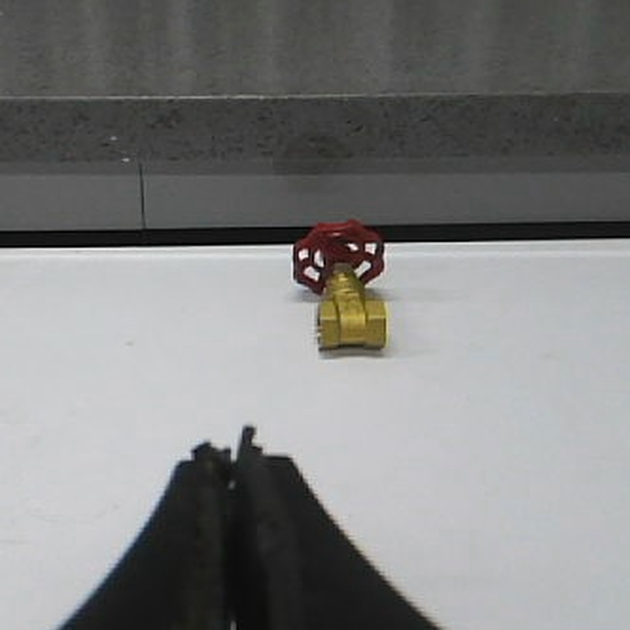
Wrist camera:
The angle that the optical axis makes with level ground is 31°.
